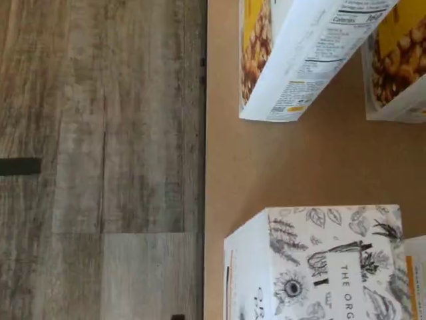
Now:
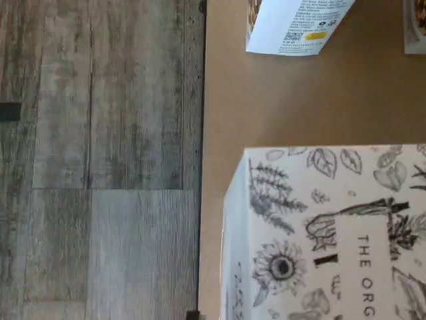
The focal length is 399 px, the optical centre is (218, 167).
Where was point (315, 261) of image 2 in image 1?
[314, 283]
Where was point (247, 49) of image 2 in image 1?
[240, 116]
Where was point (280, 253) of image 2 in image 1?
[291, 278]
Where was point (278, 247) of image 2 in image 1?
[290, 274]
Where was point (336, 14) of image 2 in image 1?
[311, 95]
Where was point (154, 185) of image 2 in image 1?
[159, 228]
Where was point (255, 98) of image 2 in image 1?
[248, 156]
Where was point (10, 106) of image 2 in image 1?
[32, 161]
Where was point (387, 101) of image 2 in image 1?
[354, 159]
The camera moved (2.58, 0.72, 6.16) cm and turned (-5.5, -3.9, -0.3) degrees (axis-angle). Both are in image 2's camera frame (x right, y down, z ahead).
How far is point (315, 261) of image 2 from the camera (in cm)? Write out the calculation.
In image 1: (314, 283)
Lens distortion: small
Corrected for the turn = (314, 283) rotated by (5.5, 3.9, 0.3) degrees = (340, 245)
Shift in x = 340 − 315 = 25 px
Pixels from centre = 340 − 218 = 122 px
Depth = (focal length × move right − pixels from centre × move ahead) / shift = (399 × 2.58 − 122 × 6.16) / 25 = (1029.42 − 751.52) / 25 = 277.9 / 25 = 11.1 cm
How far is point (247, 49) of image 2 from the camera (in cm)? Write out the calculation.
In image 1: (240, 116)
Lens distortion: small
Corrected for the turn = (240, 116) rotated by (5.5, 3.9, 0.3) degrees = (268, 76)
Shift in y = 76 − 49 = 27 px
Pixels from centre = 76 − 167 = -91 px
Depth = (focal length × move down − pixels from centre × move ahead) / shift = (399 × 0.72 − (-91) × 6.16) / 27 = (287.28 − (-560.56)) / 27 = 847.84 / 27 = 31.4 cm
